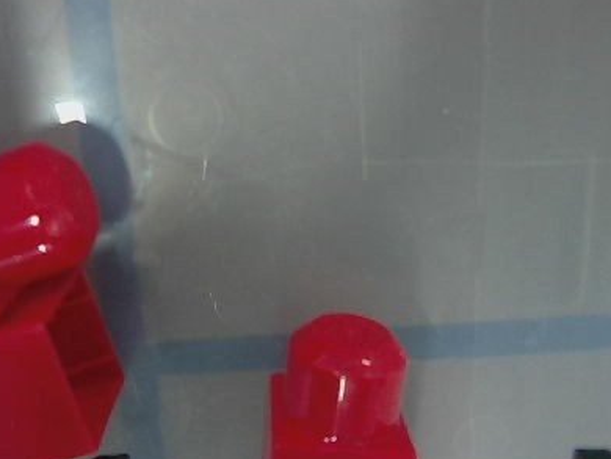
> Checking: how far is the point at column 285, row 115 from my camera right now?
16.6 centimetres
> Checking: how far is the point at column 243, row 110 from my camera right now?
16.5 centimetres
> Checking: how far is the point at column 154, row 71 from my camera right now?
16.1 centimetres
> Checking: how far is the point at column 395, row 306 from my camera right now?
18.3 centimetres
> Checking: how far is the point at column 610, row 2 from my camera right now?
16.4 centimetres
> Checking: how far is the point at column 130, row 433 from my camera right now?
18.9 centimetres
